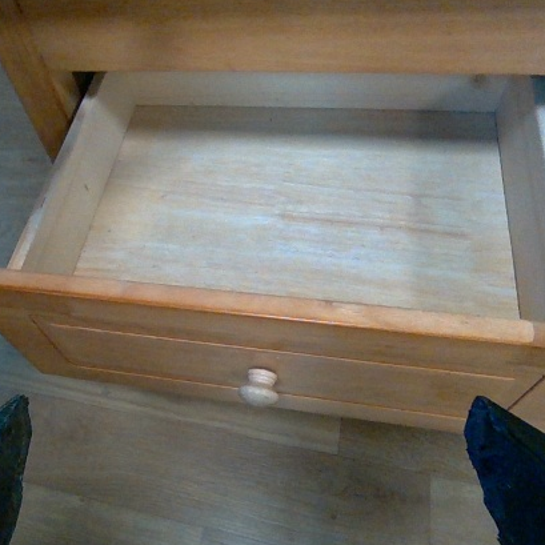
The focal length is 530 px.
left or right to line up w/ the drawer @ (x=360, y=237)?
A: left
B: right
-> B
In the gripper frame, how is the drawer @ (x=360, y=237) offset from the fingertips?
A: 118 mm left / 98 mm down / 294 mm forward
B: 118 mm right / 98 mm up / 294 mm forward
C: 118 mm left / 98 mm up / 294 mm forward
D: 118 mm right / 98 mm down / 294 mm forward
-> D
